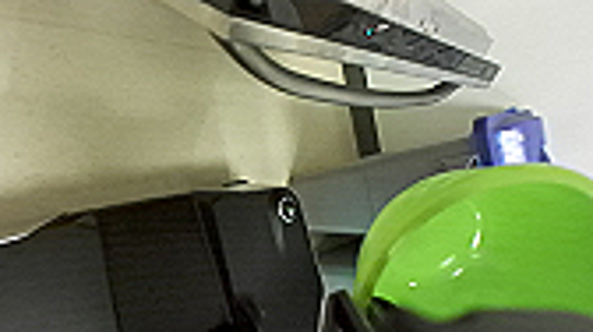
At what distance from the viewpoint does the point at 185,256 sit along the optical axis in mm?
581

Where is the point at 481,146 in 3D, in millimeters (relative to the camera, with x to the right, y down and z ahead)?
(380, -40, 657)

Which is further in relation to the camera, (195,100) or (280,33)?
(195,100)

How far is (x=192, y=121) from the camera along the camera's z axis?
923mm

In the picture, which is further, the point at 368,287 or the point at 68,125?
the point at 68,125

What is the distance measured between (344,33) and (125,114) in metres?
0.698

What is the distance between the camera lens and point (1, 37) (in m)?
0.664

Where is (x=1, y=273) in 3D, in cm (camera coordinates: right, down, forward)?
(-36.4, 13.3, 39.4)

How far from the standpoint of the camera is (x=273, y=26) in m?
0.234

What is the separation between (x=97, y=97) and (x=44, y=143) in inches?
6.10

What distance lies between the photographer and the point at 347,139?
145.4 cm

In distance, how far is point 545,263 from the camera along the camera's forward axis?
0.151 meters

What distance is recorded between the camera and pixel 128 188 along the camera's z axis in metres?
0.779

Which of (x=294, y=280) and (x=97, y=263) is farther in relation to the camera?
(x=294, y=280)

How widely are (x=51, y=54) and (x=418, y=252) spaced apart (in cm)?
87.7

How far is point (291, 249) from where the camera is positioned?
70.4cm

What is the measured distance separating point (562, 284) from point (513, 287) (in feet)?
0.064

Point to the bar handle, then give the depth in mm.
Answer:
[354,97], 421 mm

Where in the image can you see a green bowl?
(481,241)
